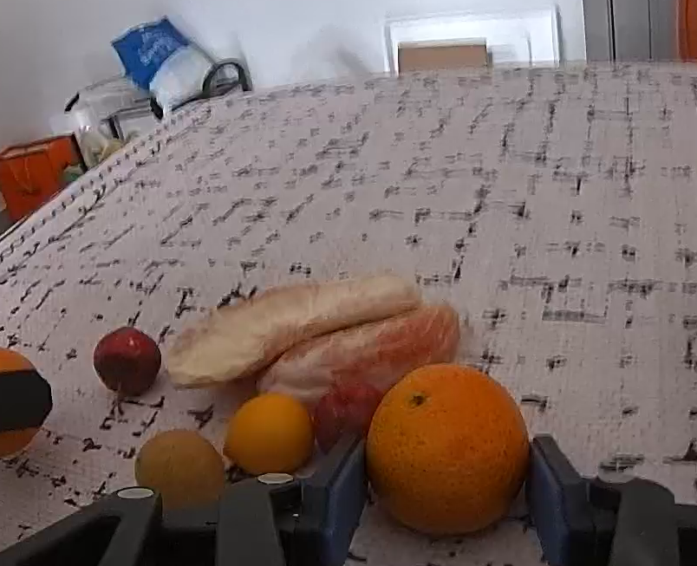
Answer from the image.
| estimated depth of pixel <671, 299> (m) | 0.20 |
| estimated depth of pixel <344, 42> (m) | 1.77 |
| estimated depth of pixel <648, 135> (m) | 0.31 |
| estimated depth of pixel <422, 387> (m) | 0.15 |
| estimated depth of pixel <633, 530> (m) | 0.07 |
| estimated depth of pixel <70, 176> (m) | 2.18 |
